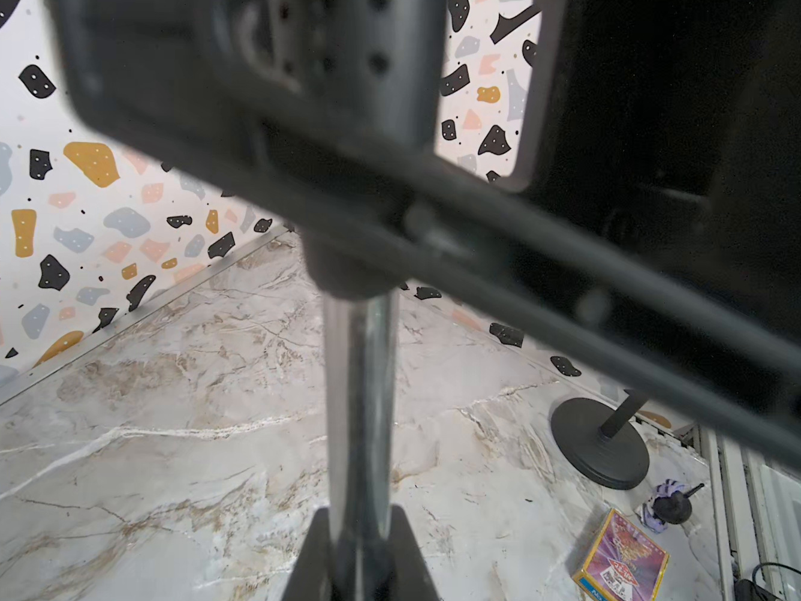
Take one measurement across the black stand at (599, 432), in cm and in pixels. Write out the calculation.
True size ≈ 10.6 cm
Endpoints: (598, 401), (601, 484)
Apparent size = √((601 - 598)² + (484 - 401)²) = 83 px
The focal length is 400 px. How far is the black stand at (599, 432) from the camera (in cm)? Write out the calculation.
Depth = focal length · true size / apparent size = 400 · 10.6 / 83 = 51.1 cm
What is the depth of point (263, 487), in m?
0.41
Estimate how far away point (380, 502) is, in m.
0.07
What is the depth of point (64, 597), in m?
0.32
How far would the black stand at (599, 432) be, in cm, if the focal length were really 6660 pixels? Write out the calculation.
Depth = focal length · true size / apparent size = 6660 · 10.6 / 83 = 850.6 cm
